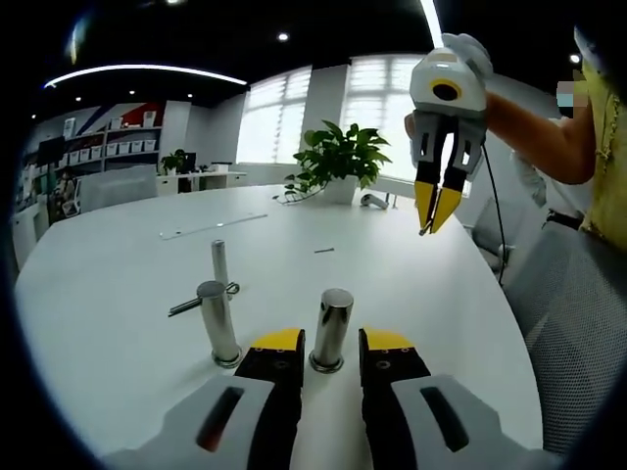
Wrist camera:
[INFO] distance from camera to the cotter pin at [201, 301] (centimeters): 9.9
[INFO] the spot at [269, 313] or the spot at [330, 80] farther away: spot at [330, 80]
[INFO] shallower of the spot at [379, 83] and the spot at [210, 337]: spot at [210, 337]
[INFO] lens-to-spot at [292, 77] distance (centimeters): 282.3
